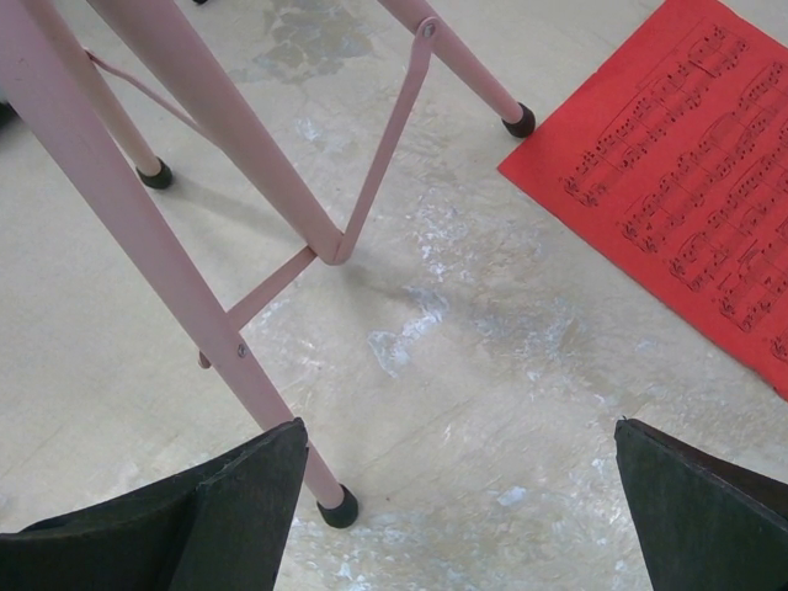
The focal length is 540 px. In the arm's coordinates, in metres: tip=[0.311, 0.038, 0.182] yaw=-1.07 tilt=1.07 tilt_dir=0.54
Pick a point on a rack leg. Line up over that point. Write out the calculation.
Rack leg: at (156, 240)
Going straight down, the gripper lands at: (485, 461)
Error right in the picture ≈ -0.081 m
Error up in the picture ≈ 0.050 m
Picture right, in the arm's axes = (cos(yaw), sin(yaw)) = (cos(-1.07), sin(-1.07)) = (0.480, -0.877)
Picture up, in the arm's axes = (-sin(yaw), cos(yaw)) = (0.877, 0.480)
Move = error right × picture right + error up × picture up = -0.081 × (0.480, -0.877) + 0.050 × (0.877, 0.480) = (0.005, 0.095) m
Target = tip + move = (0.311, 0.038) + (0.005, 0.095) = (0.316, 0.133) m
Length of the move = √(0.005² + 0.095²) = 0.095 m
Lined up before the move (within 0.02 m)? 0.095 ≥ 0.02, so no
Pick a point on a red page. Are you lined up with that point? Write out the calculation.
Red page: at (775, 222)
Going straight down, the gripper lands at: (485, 461)
Error right in the picture ≈ 0.188 m
Error up in the picture ≈ 0.141 m
Picture right, in the arm's axes = (cos(yaw), sin(yaw)) = (cos(-1.07), sin(-1.07)) = (0.480, -0.877)
Picture up, in the arm's axes = (-sin(yaw), cos(yaw)) = (0.877, 0.480)
Move = error right × picture right + error up × picture up = 0.188 × (0.480, -0.877) + 0.141 × (0.877, 0.480) = (0.214, -0.097) m
Target = tip + move = (0.311, 0.038) + (0.214, -0.097) = (0.525, -0.059) m
Length of the move = √(0.214² + (-0.097)²) = 0.235 m
Lined up (within 0.02 m)? 0.235 ≥ 0.02, so no
